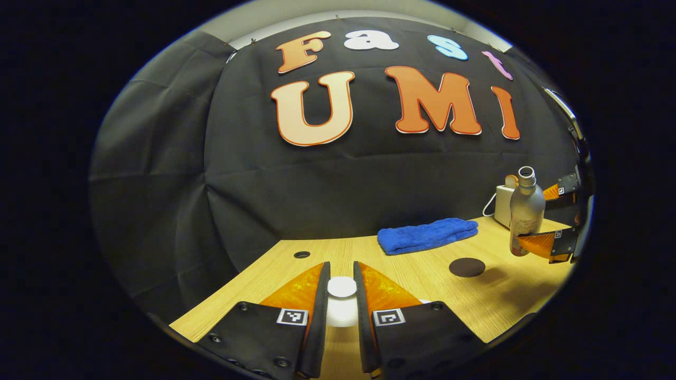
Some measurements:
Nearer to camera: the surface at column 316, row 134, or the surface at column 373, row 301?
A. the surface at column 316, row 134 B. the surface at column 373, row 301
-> B
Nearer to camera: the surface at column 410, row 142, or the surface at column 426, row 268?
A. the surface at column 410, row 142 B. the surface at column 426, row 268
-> B
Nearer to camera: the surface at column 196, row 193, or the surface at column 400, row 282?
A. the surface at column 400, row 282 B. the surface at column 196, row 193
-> A
